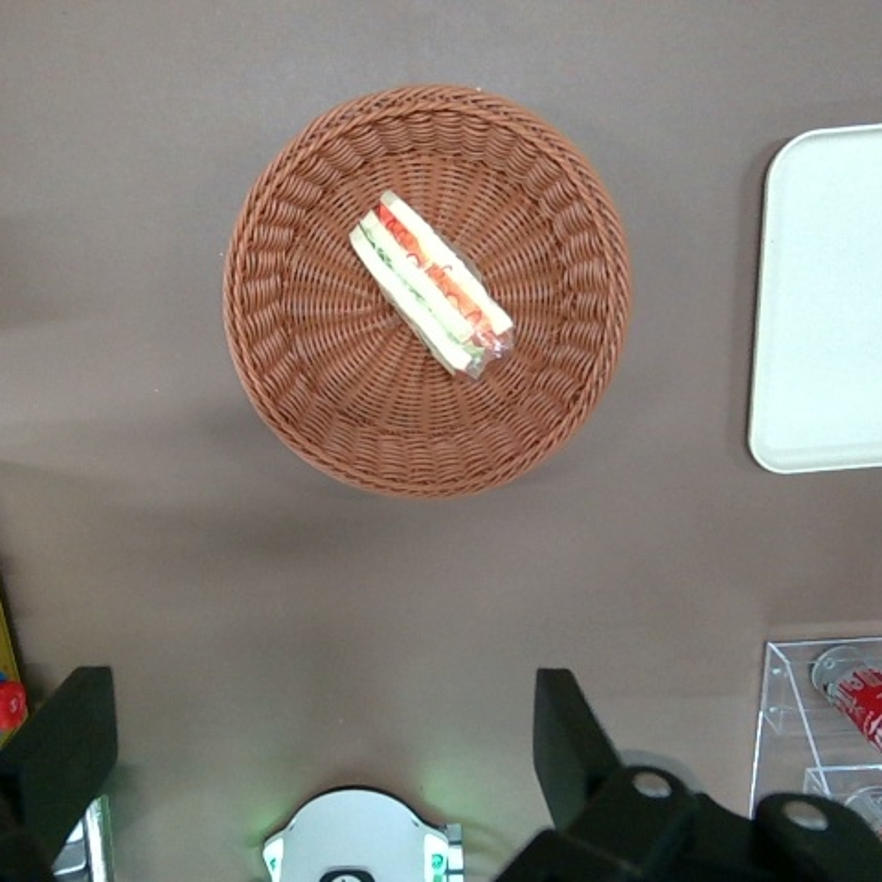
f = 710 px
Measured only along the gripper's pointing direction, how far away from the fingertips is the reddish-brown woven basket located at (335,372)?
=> 42.4 cm along the approach axis.
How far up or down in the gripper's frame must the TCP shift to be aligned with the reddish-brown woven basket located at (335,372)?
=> It's 4.6 cm up.
